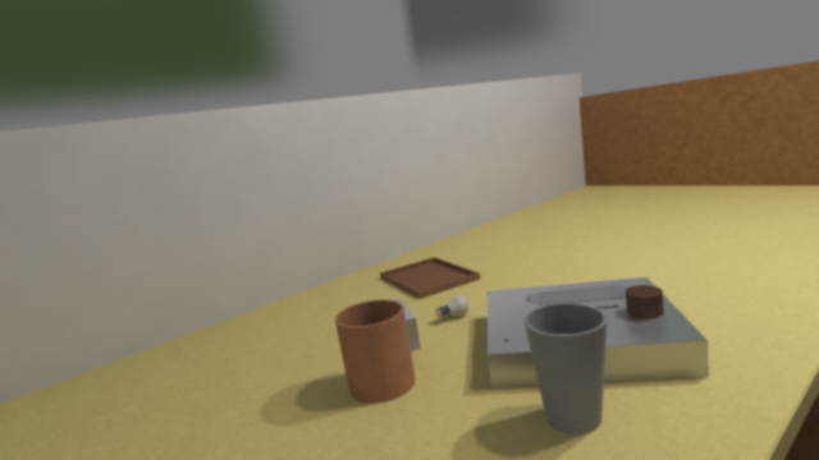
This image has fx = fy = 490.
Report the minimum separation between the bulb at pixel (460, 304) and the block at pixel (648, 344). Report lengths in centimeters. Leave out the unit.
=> 3.1
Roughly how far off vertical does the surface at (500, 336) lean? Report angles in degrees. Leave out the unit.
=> 90
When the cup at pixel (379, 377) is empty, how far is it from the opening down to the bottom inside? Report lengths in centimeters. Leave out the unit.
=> 8.7
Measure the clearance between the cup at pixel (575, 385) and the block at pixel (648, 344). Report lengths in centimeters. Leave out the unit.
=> 2.9
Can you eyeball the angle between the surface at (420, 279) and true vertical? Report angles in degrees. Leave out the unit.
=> 90
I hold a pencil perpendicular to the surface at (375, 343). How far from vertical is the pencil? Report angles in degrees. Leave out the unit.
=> 90
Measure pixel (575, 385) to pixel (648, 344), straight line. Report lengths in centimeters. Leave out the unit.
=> 12.1
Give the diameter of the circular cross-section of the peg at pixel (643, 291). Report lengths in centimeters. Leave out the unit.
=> 3.8
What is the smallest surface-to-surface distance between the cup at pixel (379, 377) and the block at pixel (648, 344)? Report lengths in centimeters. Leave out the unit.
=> 8.6
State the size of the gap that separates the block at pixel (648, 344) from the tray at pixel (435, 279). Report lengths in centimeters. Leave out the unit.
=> 14.4
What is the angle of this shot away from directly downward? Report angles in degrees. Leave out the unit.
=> 78
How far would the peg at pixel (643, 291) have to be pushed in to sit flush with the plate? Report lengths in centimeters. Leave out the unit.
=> 2.5
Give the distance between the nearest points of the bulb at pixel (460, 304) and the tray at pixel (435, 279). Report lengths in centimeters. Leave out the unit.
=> 9.3
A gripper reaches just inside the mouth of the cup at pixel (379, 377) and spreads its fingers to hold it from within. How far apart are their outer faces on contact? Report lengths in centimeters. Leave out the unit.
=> 7.1
